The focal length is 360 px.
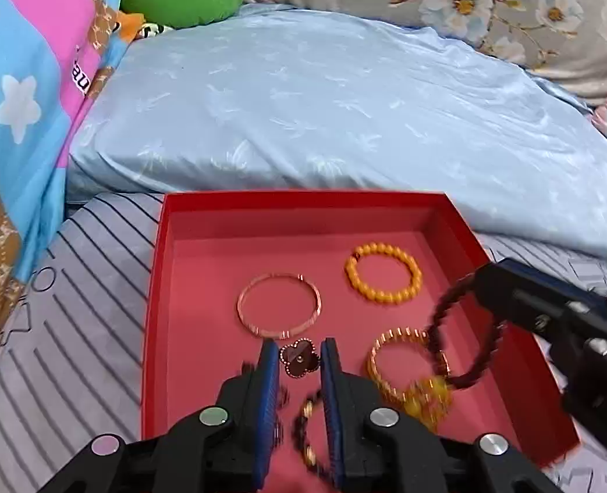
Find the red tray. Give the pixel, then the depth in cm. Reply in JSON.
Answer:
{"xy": [519, 343], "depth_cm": 21.1}

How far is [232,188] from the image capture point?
1.051ft

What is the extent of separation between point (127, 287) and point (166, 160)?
13.0 centimetres

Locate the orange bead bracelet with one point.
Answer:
(383, 273)

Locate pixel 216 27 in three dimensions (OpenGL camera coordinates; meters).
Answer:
(-0.193, 0.496, -0.684)

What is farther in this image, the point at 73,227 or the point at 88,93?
the point at 88,93

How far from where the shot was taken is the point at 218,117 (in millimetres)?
360

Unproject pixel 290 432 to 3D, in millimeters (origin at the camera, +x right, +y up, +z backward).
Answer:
(-8, -110, -190)

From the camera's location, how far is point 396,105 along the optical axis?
469mm

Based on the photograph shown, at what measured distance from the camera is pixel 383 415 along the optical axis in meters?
0.076

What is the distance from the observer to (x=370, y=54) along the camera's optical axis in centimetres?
65.5

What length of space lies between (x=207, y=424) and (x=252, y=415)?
12mm

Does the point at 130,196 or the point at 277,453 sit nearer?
the point at 277,453

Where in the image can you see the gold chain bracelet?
[400, 360]

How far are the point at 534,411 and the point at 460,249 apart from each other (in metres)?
0.146

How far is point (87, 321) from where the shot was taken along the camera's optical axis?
220 mm

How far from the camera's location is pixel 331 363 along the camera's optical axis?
0.103 meters

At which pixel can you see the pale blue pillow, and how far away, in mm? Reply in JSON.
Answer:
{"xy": [357, 110], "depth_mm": 431}

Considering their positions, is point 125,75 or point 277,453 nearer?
point 277,453

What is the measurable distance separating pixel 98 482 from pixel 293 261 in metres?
0.240

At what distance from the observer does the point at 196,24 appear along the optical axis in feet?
2.260

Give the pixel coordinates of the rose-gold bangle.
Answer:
(279, 305)
